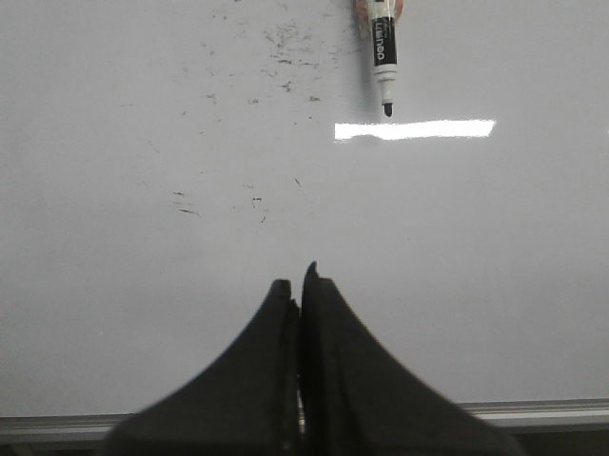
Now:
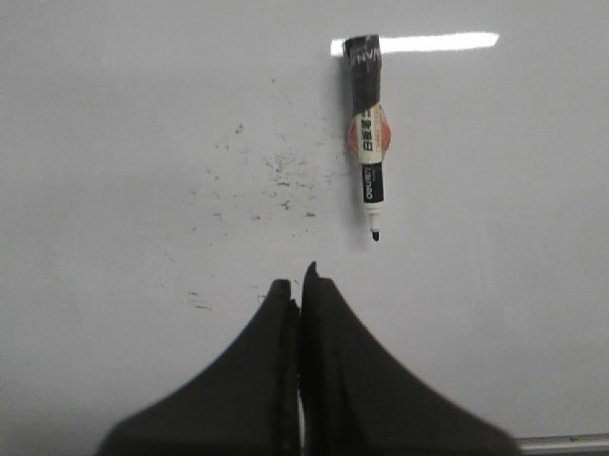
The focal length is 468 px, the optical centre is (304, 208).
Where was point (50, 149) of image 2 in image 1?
[36, 17]
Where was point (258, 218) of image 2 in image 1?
[256, 101]
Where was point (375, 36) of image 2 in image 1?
out of view
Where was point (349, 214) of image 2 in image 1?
[358, 98]
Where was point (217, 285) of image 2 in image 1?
[207, 183]
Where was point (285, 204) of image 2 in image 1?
[287, 86]
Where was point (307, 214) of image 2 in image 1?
[311, 98]
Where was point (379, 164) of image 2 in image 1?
[391, 20]
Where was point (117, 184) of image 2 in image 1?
[103, 58]
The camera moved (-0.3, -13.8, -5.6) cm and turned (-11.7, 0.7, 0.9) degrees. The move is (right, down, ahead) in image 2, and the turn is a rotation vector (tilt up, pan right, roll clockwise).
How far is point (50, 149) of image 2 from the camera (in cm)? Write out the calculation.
In image 1: (36, 17)
Lens distortion: small
Without the rotation = (36, 17) rotated by (11.7, -0.7, -0.9) degrees = (-7, -104)
Shift in y = -104 − 149 = -253 px
Pixels from centre = -104 − 208 = -312 px
Depth = (focal length × move down − pixels from centre × move ahead) / shift = (468 × (-13.8) − (-312) × (-5.6)) / (-253) = (-6458.4 − 1747.2) / (-253) = -8205.6 / (-253) = 32.4 cm
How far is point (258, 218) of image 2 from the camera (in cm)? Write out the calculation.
In image 1: (256, 101)
Lens distortion: small
Without the rotation = (256, 101) rotated by (11.7, -0.7, -0.9) degrees = (244, -5)
Shift in y = -5 − 218 = -223 px
Pixels from centre = -5 − 208 = -213 px
Depth = (focal length × move down − pixels from centre × move ahead) / shift = (468 × (-13.8) − (-213) × (-5.6)) / (-223) = (-6458.4 − 1192.8) / (-223) = -7651.2 / (-223) = 34.3 cm
